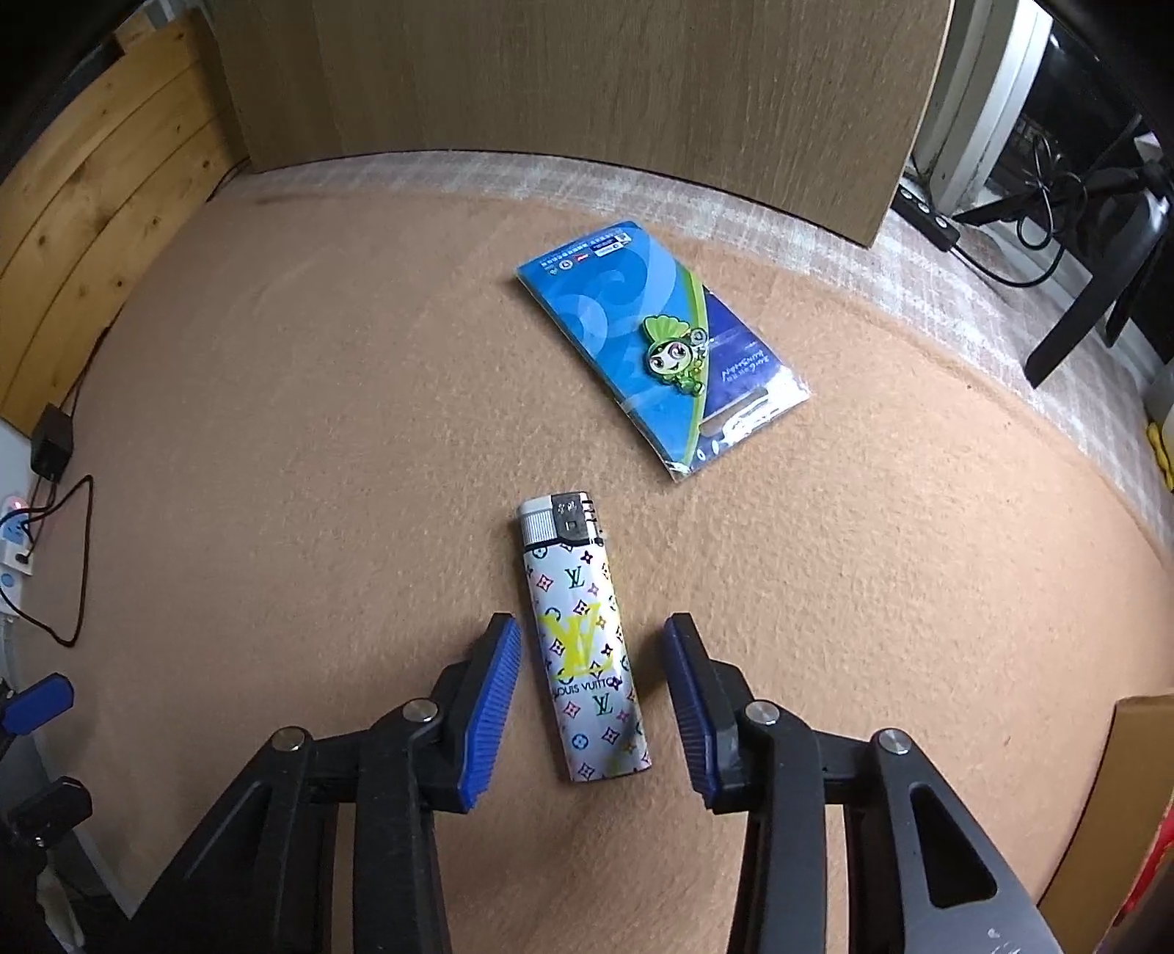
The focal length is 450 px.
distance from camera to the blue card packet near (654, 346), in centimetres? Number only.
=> 14.5
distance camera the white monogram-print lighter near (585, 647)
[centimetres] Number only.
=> 11.7
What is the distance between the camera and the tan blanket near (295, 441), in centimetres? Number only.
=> 15.7
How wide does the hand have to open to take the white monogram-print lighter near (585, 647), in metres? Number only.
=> 0.022
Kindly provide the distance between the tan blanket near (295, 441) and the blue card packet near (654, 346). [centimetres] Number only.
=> 14.6
